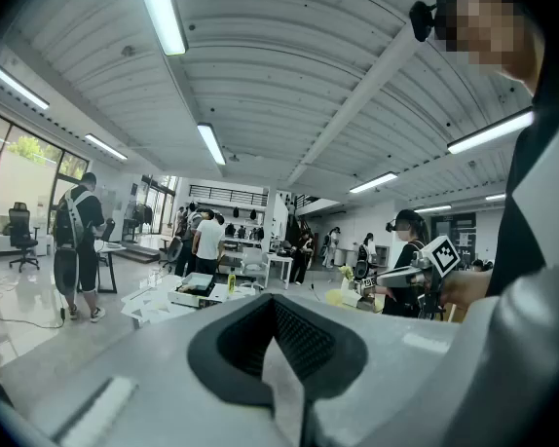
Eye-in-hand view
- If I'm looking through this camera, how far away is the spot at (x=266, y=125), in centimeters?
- ~197.6 cm.
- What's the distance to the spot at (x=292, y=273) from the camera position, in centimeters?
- ~383.8 cm.
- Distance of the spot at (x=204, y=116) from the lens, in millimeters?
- ~1760 mm.
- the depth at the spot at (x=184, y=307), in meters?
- ~0.688 m.
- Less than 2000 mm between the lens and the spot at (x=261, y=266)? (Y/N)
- N.
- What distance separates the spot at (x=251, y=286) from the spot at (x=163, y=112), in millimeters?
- ~3546 mm.
